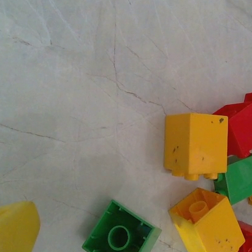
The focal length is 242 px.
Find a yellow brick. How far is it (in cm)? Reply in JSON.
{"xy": [208, 226], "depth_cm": 15.3}
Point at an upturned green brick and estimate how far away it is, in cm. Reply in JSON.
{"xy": [120, 239], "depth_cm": 14.6}
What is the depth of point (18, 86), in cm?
13.4
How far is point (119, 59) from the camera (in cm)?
16.2
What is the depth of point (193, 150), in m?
0.150
